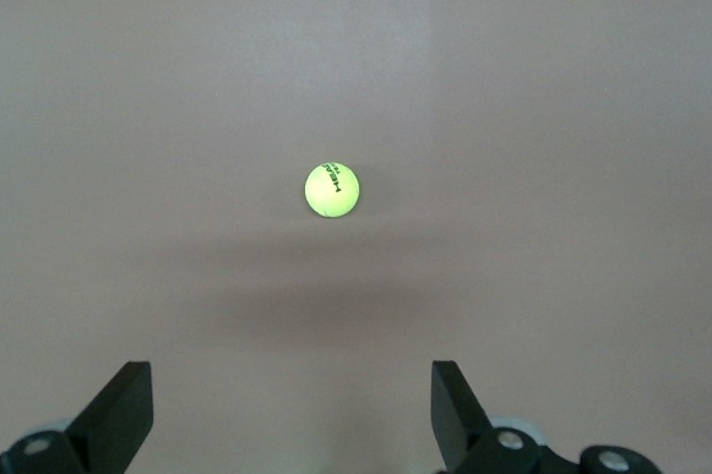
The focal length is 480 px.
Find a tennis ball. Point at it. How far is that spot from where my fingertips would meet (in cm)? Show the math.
Where the fingertips would meet: at (293, 371), depth ≈ 16.4 cm
Tennis ball: at (332, 183), depth ≈ 55.7 cm
Ahead = object depth - fingertip depth = 55.7 - 16.4 = 39.3 cm
Right of the fingertips ≈ 2.1 cm
Down from the fingertips ≈ -7.2 cm
Straight-line distance = √(ahead² + right² + down²) = √(39.3² + 2.1² + (-7.2)²) = 40.0 cm
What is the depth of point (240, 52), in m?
0.592
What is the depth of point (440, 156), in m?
0.609
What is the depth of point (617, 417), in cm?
65.6
